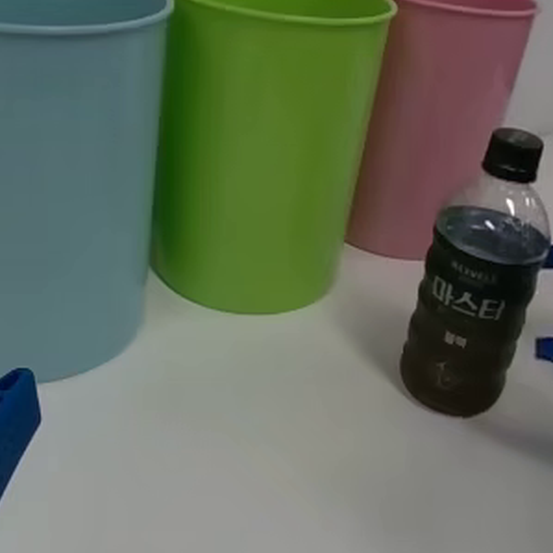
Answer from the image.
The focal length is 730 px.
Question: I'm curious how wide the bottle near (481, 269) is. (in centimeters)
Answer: 6.2 centimeters.

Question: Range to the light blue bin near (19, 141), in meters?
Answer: 0.359 meters.

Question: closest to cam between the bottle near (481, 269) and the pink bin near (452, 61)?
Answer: The bottle.

